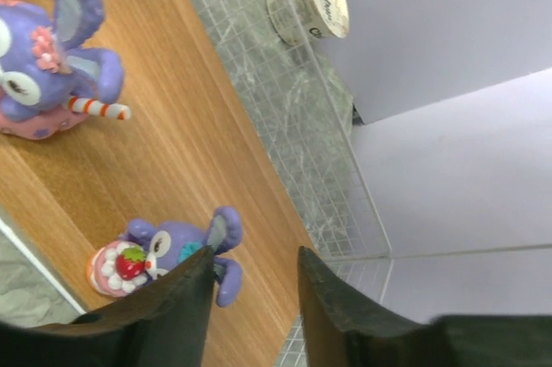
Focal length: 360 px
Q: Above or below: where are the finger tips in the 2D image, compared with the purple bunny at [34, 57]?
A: below
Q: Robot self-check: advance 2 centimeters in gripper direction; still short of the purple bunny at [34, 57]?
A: yes
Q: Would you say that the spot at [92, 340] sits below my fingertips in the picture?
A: yes
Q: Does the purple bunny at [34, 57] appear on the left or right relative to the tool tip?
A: left
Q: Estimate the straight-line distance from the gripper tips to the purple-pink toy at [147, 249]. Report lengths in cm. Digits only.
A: 5.6
